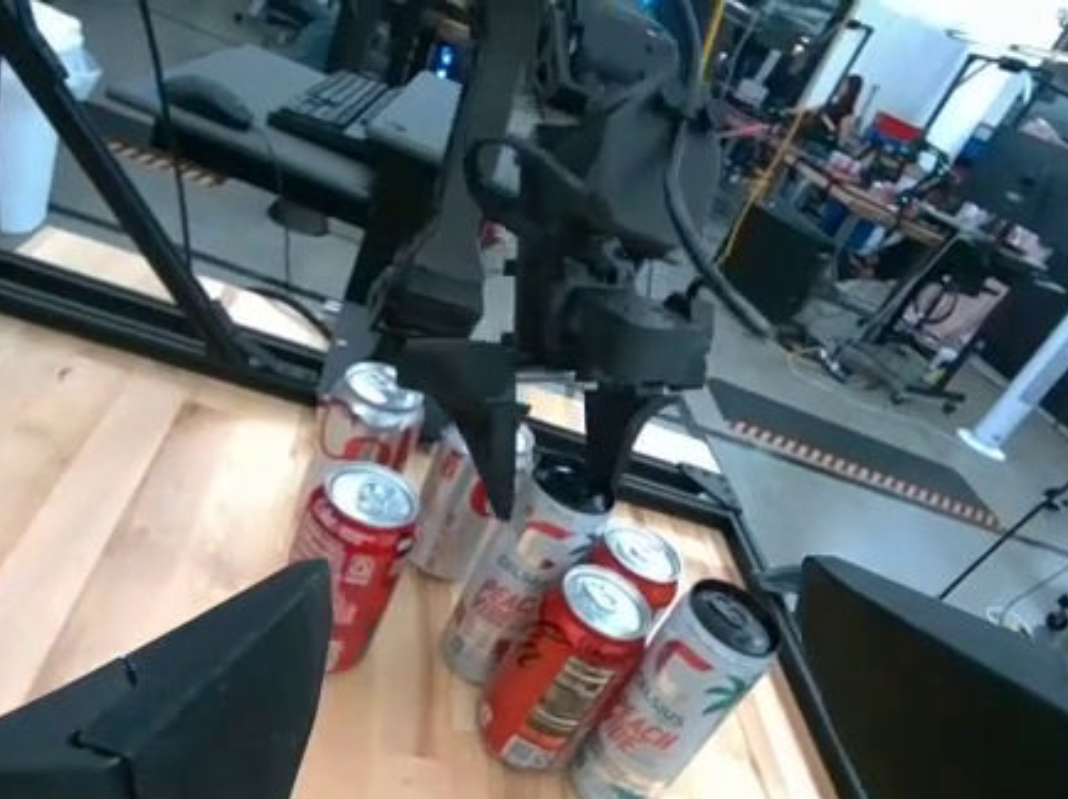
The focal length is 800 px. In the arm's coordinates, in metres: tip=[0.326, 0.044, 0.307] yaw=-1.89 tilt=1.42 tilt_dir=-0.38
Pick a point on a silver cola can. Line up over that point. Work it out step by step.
Silver cola can: at (541, 543)
Where the gripper would land: below the picture
Error right in the picture ≈ 0.089 m
Error up in the picture ≈ 0.289 m
Picture right, in the arm's axes = (cos(yaw), sin(yaw)) = (cos(-1.89), sin(-1.89)) = (-0.314, -0.949)
Picture up, in the arm's axes = (-sin(yaw), cos(yaw)) = (0.949, -0.314)
Move = error right × picture right + error up × picture up = 0.089 × (-0.314, -0.949) + 0.289 × (0.949, -0.314) = (0.246, -0.175) m
Goal = tip + move = (0.326, 0.044) + (0.246, -0.175) = (0.572, -0.131) m
Distance to move = √(0.246² + (-0.175)²) = 0.302 m
Lined up already (within 0.02 m)? 0.302 ≥ 0.02, so no
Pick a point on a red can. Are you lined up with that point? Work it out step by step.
Red can: at (573, 657)
Where the gripper would land: below the picture
Error right in the picture ≈ 0.116 m
Error up in the picture ≈ 0.233 m
Picture right, in the arm's axes = (cos(yaw), sin(yaw)) = (cos(-1.89), sin(-1.89)) = (-0.314, -0.949)
Picture up, in the arm's axes = (-sin(yaw), cos(yaw)) = (0.949, -0.314)
Move = error right × picture right + error up × picture up = 0.116 × (-0.314, -0.949) + 0.233 × (0.949, -0.314) = (0.185, -0.183) m
Goal = tip + move = (0.326, 0.044) + (0.185, -0.183) = (0.511, -0.139) m
Distance to move = √(0.185² + (-0.183)²) = 0.260 m
Lined up (within 0.02 m)? 0.260 ≥ 0.02, so no
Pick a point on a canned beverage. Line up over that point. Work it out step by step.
Canned beverage: at (716, 639)
Where the gripper would land: below the picture
Error right in the picture ≈ 0.173 m
Error up in the picture ≈ 0.220 m
Picture right, in the arm's axes = (cos(yaw), sin(yaw)) = (cos(-1.89), sin(-1.89)) = (-0.314, -0.949)
Picture up, in the arm's axes = (-sin(yaw), cos(yaw)) = (0.949, -0.314)
Move = error right × picture right + error up × picture up = 0.173 × (-0.314, -0.949) + 0.220 × (0.949, -0.314) = (0.154, -0.233) m
Goal = tip + move = (0.326, 0.044) + (0.154, -0.233) = (0.480, -0.189) m
Distance to move = √(0.154² + (-0.233)²) = 0.279 m
Lined up already (within 0.02 m)? 0.279 ≥ 0.02, so no
